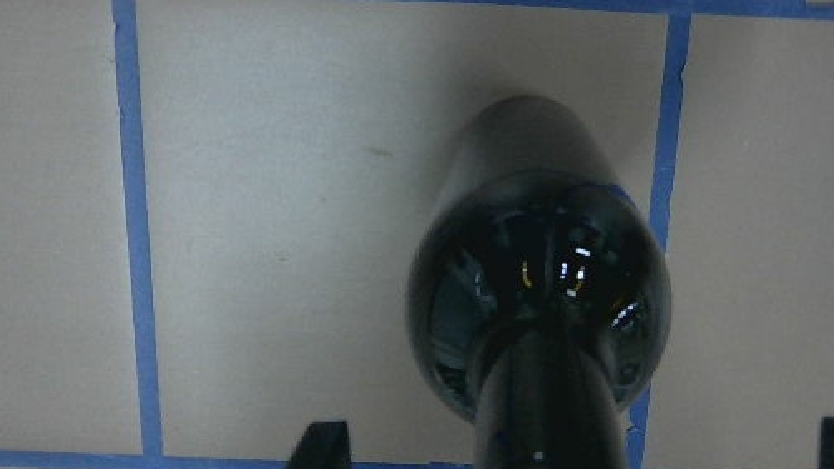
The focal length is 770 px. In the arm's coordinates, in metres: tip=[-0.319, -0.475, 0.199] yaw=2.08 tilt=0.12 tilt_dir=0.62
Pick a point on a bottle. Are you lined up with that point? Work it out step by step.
Bottle: pixel (539, 286)
Spot straight below the gripper: (540, 187)
Gap right in the picture ≈ -0.007 m
Gap up in the picture ≈ 0.024 m, ignoring height (the point only appears below the landing spot because of the viewpoint)
Picture right, in the arm's axes = (cos(yaw), sin(yaw)) = (cos(2.08), sin(2.08)) = (-0.487, 0.873)
Picture up, in the arm's axes = (-sin(yaw), cos(yaw)) = (-0.873, -0.487)
Move = gap right · picture right + gap up · picture up = -0.007 · (-0.487, 0.873) + 0.024 · (-0.873, -0.487) = (-0.018, -0.018) m
Target = tip + move = (-0.319, -0.475) + (-0.018, -0.018) = (-0.337, -0.493) m
Length of the move = √((-0.018)² + (-0.018)²) = 0.025 m
Lined up (within 0.02 m)? 0.025 ≥ 0.02, so no
